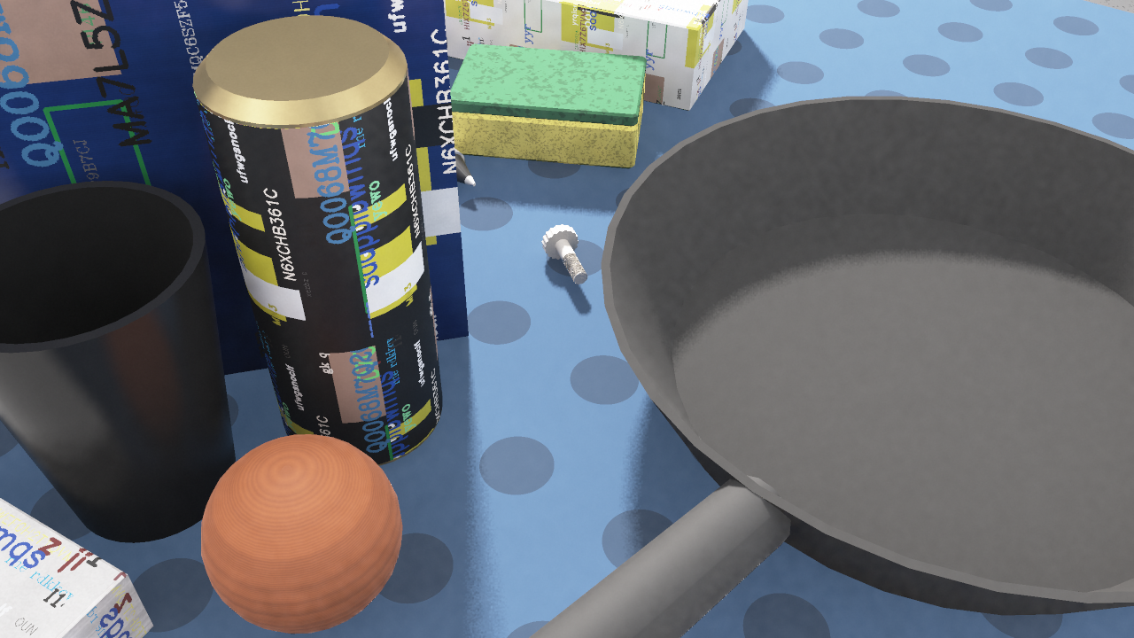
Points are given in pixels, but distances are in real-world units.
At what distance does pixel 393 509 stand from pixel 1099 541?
0.689 ft

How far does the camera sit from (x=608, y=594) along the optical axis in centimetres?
22.7

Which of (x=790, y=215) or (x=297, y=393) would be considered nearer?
(x=297, y=393)

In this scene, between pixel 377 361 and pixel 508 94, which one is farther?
pixel 508 94

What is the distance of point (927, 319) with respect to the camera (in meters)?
0.37

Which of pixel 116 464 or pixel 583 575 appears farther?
pixel 583 575

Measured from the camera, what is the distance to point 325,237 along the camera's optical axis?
25.5 cm

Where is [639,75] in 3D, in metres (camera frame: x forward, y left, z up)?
(0.458, -0.033, 0.112)

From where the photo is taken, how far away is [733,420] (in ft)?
1.10

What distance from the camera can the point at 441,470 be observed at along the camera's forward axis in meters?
0.32

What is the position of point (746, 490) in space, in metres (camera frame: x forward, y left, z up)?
(0.261, -0.047, -0.045)

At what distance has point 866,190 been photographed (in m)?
0.42

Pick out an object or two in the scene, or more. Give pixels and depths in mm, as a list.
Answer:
- cup [124, 379]: 250 mm
- sponge [548, 105]: 437 mm

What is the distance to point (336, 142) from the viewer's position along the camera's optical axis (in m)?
0.24

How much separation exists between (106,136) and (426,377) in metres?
0.12

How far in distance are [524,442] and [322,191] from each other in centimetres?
12.1

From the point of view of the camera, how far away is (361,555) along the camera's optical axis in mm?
254

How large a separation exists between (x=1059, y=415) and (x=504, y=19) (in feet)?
1.03
